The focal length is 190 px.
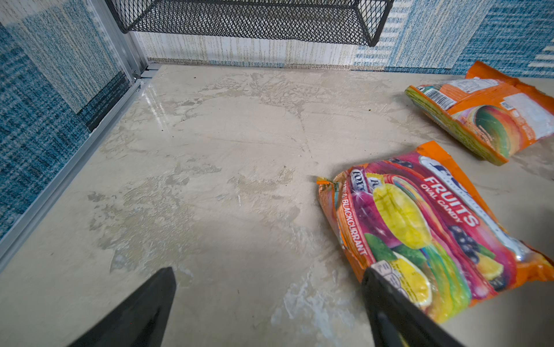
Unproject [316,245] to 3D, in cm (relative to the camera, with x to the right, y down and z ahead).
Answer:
(4.5, 6.5, 17.2)

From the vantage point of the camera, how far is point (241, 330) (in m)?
0.136

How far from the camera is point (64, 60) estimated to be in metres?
0.279

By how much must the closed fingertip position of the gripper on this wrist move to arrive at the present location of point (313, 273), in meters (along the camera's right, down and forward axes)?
(0.039, 0.030, 0.064)

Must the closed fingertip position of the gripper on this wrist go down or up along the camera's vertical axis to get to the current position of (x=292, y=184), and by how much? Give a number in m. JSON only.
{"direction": "up", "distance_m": 0.034}

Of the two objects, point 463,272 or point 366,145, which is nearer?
point 463,272

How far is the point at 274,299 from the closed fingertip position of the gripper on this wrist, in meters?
0.068

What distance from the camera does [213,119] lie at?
10.73 inches

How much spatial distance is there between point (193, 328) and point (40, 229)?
170mm

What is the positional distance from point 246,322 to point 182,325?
0.045m

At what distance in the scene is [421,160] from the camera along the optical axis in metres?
0.194

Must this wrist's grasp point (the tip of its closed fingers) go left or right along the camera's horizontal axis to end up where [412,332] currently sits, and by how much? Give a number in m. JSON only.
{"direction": "right", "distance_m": 0.052}

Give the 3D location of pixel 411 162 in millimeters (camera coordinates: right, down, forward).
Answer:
(144, -5, 192)

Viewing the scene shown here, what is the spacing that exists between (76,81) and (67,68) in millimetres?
19

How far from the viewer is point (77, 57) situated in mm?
297

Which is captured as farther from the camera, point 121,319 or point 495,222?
point 495,222

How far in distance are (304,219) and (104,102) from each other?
39.9 cm

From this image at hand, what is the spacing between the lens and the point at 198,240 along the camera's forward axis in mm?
173

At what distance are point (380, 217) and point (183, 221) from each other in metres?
0.172

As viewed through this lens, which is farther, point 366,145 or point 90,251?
point 366,145

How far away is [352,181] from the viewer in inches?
7.10

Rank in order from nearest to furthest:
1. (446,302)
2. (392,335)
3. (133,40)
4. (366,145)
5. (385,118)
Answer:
1. (392,335)
2. (446,302)
3. (366,145)
4. (385,118)
5. (133,40)

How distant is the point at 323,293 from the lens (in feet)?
0.491

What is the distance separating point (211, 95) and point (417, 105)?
11.92 inches

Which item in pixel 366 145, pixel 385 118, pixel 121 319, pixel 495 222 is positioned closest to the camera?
pixel 121 319

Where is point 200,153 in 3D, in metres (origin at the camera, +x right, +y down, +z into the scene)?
(-0.079, -0.017, 0.235)

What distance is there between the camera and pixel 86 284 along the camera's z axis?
152 mm
